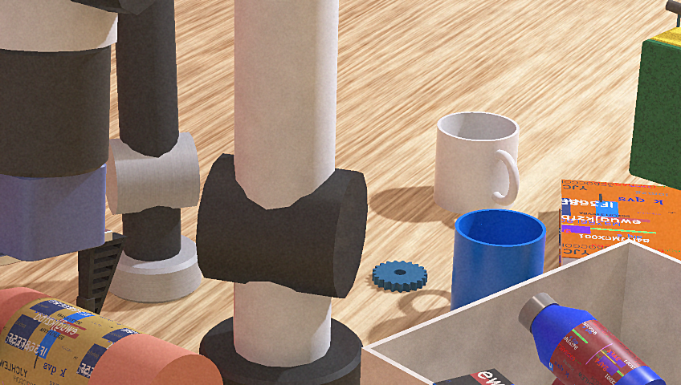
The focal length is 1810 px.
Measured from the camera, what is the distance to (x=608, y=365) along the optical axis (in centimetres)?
129.0

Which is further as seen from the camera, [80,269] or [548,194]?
[548,194]

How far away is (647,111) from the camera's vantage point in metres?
1.070

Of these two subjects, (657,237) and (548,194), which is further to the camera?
(548,194)

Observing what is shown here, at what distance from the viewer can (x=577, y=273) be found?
145.3cm

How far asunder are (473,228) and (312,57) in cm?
32.6

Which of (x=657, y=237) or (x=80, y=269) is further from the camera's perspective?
(x=657, y=237)

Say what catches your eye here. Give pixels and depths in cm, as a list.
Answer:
- gear (399, 276): 167.4 cm

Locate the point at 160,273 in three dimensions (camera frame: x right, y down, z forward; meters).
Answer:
(-0.160, 0.073, 1.613)

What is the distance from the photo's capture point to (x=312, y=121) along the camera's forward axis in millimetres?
1375

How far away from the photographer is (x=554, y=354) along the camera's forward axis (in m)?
1.315

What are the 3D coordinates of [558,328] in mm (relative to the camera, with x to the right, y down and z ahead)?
(158, 99, 1316)

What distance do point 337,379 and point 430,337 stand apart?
0.126 meters

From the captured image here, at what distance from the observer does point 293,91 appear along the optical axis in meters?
1.360

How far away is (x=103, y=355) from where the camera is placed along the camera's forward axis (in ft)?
3.036

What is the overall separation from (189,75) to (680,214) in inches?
26.99

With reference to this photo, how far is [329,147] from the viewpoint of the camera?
4.598 feet

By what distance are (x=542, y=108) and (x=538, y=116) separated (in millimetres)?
28
